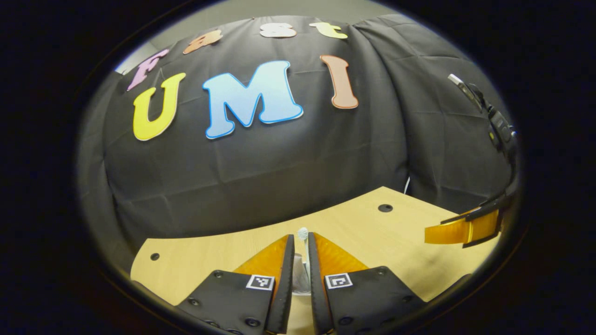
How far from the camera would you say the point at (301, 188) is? 0.614 meters.
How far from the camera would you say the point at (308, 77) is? 0.577 meters.
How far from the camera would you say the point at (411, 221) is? 0.334 meters.
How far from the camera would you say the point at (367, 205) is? 0.514 meters.
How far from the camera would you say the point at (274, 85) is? 0.551 meters.
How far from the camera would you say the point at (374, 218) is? 0.411 meters.
